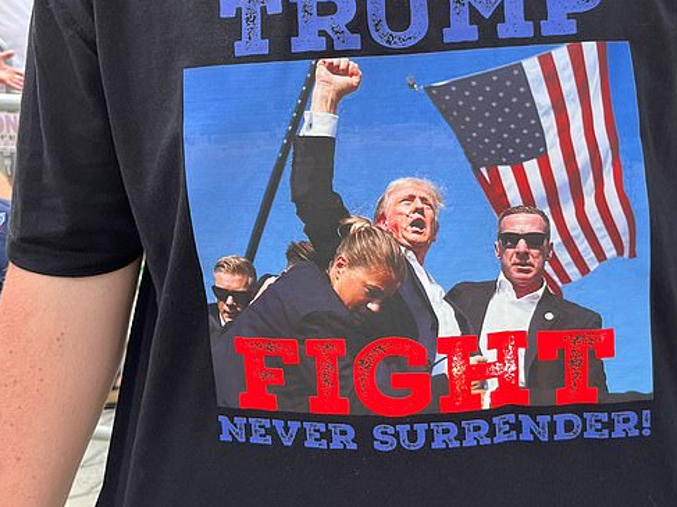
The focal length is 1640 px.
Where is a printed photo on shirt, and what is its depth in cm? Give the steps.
Position in the image: (421, 229)
Opposite edges: (192, 221), (647, 238)
Size in pixels = sqrt((647 - 192)^2 + (238 - 221)^2) = 455 px
Actual size: about 31.9 cm
Distance from the camera = focal length * actual size / size in pixels = 1640 * 31.9 / 455 = 115.0 cm
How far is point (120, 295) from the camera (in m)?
1.277
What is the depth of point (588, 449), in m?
1.156
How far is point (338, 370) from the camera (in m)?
1.160
